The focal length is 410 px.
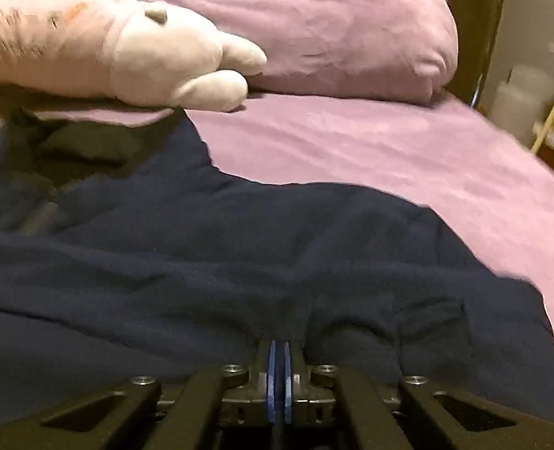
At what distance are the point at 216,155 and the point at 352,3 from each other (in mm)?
377

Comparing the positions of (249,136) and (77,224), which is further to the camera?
(249,136)

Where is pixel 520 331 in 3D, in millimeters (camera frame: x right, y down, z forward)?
(105, 44, 148)

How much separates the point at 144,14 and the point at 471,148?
17.26 inches

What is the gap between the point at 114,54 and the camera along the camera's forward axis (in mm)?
432

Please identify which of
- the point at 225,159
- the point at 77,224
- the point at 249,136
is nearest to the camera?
the point at 77,224

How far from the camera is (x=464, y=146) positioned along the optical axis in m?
0.464

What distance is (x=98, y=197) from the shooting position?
239 millimetres

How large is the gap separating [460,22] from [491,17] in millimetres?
482

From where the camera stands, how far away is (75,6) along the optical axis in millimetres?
423

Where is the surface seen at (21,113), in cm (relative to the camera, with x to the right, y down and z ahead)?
(-20.7, -9.5, 27.8)

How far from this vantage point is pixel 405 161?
0.393 meters

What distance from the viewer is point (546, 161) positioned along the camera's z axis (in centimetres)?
164.8

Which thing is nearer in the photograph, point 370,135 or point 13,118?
point 13,118

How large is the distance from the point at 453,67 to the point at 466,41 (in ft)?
9.412

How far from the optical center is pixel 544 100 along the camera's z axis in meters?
1.758

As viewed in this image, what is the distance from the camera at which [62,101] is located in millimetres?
496

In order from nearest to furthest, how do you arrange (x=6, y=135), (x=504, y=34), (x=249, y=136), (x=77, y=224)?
(x=77, y=224) → (x=6, y=135) → (x=249, y=136) → (x=504, y=34)

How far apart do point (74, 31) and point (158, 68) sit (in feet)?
0.413

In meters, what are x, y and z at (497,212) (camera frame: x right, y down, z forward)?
(0.195, -0.014, 0.325)

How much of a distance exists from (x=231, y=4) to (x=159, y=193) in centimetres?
46.1

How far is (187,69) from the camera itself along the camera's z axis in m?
0.457

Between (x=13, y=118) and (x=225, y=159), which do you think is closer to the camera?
(x=13, y=118)
